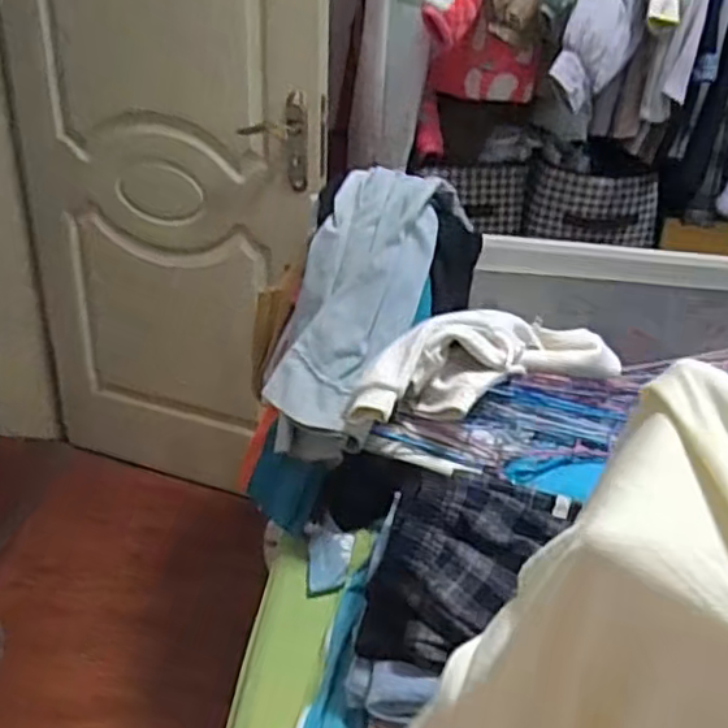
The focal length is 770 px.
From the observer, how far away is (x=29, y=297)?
2.09 m

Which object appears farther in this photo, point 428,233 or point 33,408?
point 33,408

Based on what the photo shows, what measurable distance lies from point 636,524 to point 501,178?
1418 mm

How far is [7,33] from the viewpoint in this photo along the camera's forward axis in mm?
1689

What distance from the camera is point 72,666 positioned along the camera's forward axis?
1443mm

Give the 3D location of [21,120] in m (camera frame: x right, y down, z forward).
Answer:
(-0.791, -0.563, 1.789)

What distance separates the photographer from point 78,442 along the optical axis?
2.19 m

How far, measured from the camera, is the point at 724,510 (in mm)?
216

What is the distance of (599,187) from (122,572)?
1262 mm

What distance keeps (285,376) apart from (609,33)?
2.390 feet

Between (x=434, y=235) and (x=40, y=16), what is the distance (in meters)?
1.10

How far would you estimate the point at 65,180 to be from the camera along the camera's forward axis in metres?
1.75

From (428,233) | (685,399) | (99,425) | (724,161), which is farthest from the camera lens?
(99,425)

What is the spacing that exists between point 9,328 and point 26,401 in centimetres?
23.6

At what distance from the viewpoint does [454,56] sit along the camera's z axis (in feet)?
4.66

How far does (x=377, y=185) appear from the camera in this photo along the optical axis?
3.666 ft

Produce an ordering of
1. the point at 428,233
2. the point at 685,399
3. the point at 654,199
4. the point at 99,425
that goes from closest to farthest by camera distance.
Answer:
the point at 685,399 < the point at 428,233 < the point at 654,199 < the point at 99,425

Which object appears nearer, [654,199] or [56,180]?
[654,199]

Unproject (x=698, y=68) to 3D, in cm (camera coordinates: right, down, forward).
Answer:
(57.1, -50.4, 132.2)

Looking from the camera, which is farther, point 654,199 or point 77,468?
point 77,468

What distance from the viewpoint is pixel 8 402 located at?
2.23m

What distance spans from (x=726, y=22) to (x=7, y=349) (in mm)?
1894

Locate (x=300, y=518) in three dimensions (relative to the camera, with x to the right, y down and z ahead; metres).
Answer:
(-0.089, 0.216, 1.088)
